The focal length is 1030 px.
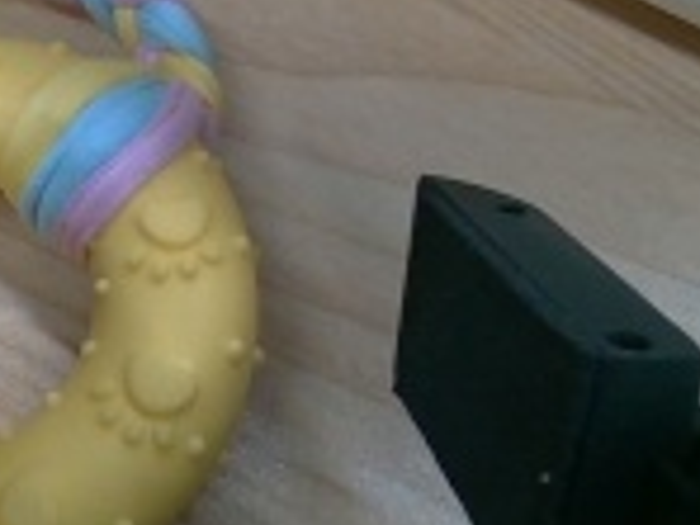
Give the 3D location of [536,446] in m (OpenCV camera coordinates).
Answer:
(0.013, 0.014, 0.081)

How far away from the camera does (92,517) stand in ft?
0.343

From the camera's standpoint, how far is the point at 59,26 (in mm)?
142

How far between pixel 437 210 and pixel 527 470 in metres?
0.025

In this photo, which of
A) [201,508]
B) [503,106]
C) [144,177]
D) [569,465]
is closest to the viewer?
[569,465]

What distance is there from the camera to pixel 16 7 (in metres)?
0.142

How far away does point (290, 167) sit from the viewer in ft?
0.464

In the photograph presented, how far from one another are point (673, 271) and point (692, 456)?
2.75 inches

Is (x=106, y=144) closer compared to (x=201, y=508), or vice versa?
(x=106, y=144)

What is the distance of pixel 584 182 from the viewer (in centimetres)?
14.8

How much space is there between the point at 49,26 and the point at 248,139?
34 mm

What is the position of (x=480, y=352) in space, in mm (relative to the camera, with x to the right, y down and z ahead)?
(10, 7, 90)

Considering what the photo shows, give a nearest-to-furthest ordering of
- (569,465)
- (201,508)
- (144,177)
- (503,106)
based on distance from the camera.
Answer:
(569,465) → (144,177) → (201,508) → (503,106)

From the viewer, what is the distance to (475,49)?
0.153 metres

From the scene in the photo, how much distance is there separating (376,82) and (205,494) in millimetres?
62

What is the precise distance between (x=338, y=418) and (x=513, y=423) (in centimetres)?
4.8

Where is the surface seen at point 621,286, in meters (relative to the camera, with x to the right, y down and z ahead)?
(0.020, 0.002, 0.085)

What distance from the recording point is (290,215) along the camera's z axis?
13.9cm

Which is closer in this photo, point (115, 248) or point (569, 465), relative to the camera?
point (569, 465)

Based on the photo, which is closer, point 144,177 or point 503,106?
point 144,177

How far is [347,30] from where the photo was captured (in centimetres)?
15.0

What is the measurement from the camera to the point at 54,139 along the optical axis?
0.316ft
